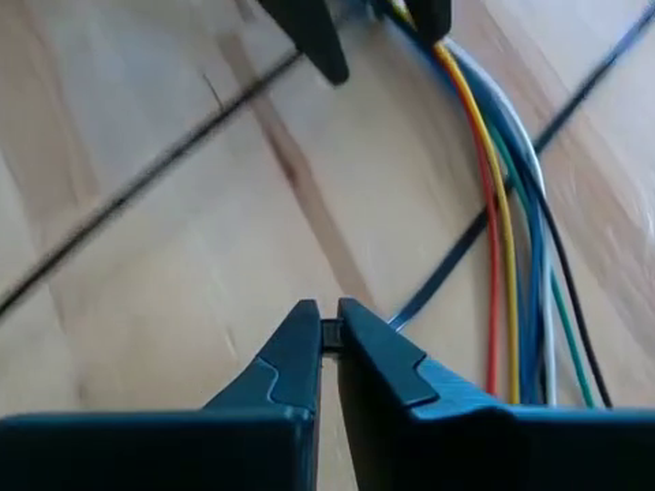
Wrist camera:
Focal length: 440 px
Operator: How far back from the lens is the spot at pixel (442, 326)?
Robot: Its depth is about 15.8 cm.
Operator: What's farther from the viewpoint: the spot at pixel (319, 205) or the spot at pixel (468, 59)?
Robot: That's the spot at pixel (468, 59).
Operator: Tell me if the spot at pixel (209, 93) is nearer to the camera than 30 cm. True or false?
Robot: true
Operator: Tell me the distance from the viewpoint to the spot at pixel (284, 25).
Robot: The depth is 12.7 cm.
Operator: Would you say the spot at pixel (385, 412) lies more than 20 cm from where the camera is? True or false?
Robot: false
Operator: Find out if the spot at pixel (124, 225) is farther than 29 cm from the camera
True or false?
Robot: false
